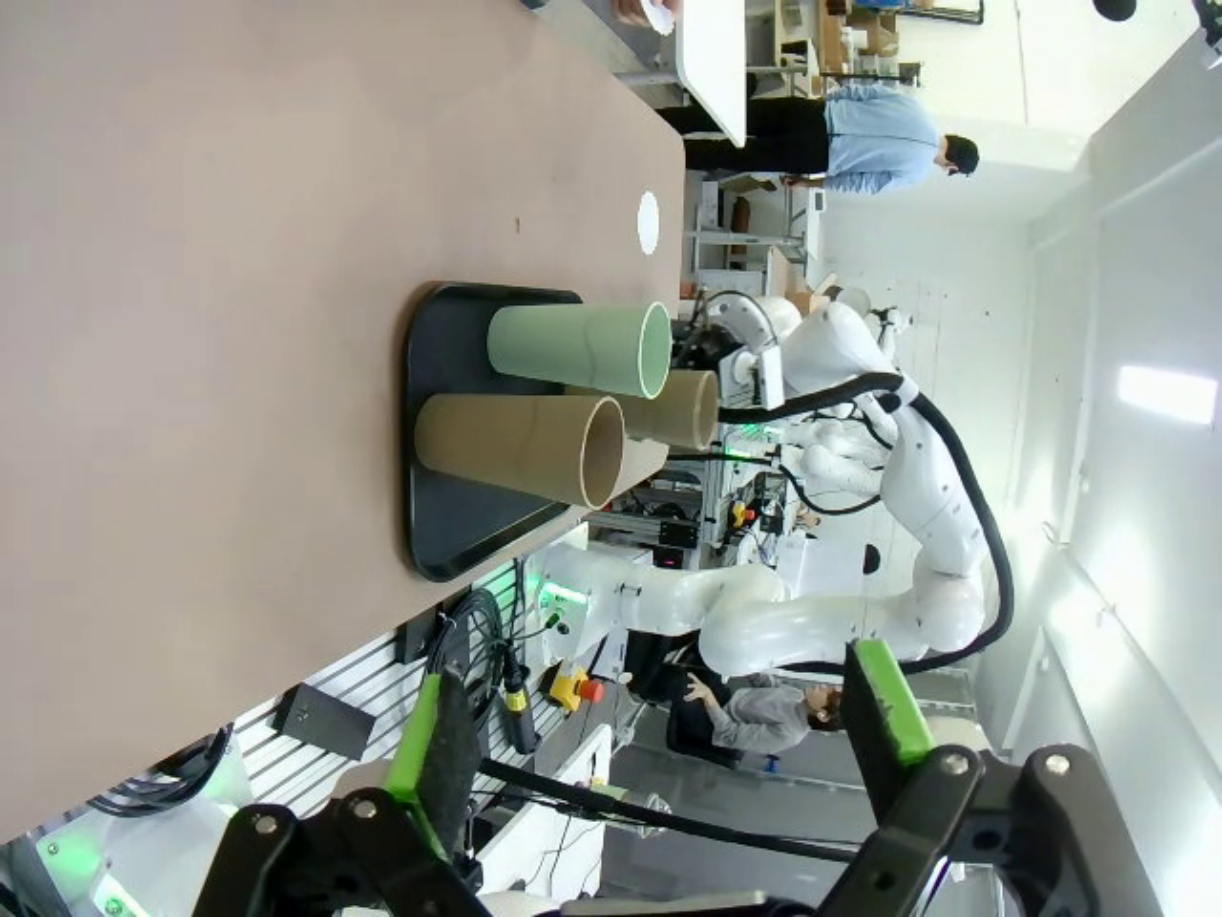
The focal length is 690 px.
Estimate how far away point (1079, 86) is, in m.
3.659
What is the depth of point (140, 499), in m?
0.323
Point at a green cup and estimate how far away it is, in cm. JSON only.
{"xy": [608, 348], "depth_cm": 58.4}
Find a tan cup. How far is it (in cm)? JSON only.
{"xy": [554, 447], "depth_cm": 49.8}
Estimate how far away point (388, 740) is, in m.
0.798
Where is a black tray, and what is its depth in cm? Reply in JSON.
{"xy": [461, 520], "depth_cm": 64.1}
